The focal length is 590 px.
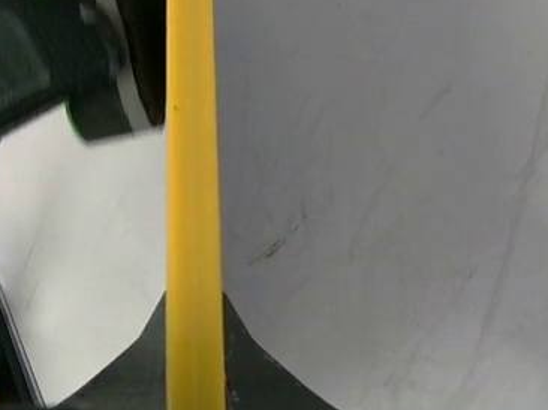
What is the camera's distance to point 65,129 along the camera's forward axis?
0.543m

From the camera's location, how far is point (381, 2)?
28.5cm

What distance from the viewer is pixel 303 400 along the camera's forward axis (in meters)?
0.084

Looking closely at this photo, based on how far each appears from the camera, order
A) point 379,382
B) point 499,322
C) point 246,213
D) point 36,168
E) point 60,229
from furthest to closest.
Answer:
point 36,168
point 60,229
point 246,213
point 379,382
point 499,322

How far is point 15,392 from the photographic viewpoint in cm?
48.8

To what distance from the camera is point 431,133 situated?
24.9 centimetres

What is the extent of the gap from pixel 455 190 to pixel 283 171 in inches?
3.88

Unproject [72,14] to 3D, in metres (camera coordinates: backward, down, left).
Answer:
(-0.101, -0.034, 0.035)

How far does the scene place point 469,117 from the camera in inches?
9.39

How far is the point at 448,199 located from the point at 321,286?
2.79 inches

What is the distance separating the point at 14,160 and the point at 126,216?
29.7 centimetres

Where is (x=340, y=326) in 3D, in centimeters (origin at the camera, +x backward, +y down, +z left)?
(-26.0, 5.4, -2.9)

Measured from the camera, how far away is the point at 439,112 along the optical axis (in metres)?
0.249

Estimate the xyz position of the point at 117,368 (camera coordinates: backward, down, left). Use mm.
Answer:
(-93, 27, 26)

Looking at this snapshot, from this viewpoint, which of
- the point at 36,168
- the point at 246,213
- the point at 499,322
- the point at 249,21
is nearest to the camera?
the point at 499,322

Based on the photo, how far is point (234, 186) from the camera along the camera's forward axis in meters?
0.336

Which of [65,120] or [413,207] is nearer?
[413,207]

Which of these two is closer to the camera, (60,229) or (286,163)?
(286,163)

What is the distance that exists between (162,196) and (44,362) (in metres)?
0.207

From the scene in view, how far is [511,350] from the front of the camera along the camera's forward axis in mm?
207

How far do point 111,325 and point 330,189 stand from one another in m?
0.211

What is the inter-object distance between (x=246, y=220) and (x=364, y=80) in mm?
97
